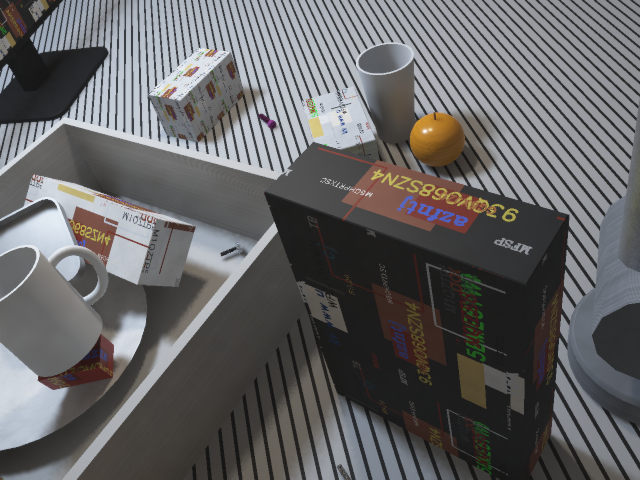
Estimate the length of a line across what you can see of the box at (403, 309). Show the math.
Real size ≈ 19.7 cm
Edges: (295, 278), (557, 353)
Size in pixels = √((557 - 295)² + (353 - 278)²) = 273 px
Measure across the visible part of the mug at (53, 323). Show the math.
Real size ≈ 11.7 cm
Edges: (53, 375), (54, 252)
Size in pixels = √((54 - 53)² + (375 - 252)²) = 123 px
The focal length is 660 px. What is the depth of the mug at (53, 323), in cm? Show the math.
Depth = focal length × real size / size in pixels = 660 × 11.7 / 123 = 62.8 cm
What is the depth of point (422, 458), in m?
0.566
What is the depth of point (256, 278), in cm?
61.4
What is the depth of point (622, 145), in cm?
77.7
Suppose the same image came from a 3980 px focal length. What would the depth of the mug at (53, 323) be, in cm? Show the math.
Depth = focal length × real size / size in pixels = 3980 × 11.7 / 123 = 378.6 cm
